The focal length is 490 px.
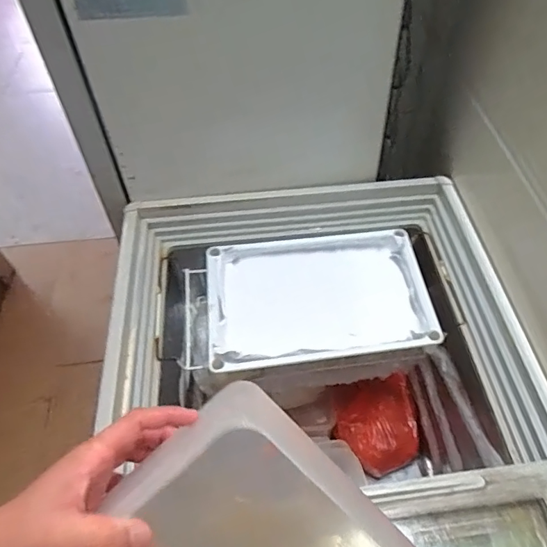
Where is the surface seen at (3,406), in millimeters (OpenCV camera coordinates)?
(-878, 441, 1660)

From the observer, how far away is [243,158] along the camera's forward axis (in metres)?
0.897

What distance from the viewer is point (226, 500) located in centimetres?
50.9

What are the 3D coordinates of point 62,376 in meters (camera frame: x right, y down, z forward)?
(-0.711, 0.354, 1.710)

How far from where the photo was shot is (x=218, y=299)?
85.7 centimetres

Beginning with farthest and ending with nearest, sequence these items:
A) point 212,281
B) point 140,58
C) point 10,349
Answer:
point 10,349, point 212,281, point 140,58

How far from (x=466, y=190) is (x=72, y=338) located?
58.61 inches

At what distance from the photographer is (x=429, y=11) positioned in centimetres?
112.7

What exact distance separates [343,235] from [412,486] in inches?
19.54

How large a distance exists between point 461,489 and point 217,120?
67.3 cm

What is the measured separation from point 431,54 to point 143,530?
1234 mm

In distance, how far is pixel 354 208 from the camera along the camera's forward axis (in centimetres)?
93.3

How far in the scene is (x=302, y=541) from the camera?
497 mm

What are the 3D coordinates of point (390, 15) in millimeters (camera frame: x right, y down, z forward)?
(178, -386, 740)

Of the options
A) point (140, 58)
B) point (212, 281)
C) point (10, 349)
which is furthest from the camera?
point (10, 349)

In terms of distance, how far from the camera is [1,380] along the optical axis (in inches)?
67.21

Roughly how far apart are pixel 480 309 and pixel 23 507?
2.619ft

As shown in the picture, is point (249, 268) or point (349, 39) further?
point (249, 268)

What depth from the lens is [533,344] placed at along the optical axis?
31.65 inches

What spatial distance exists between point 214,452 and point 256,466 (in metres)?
0.048

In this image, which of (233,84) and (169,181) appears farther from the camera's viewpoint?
(169,181)

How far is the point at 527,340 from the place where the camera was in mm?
814

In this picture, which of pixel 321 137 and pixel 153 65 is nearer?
pixel 153 65
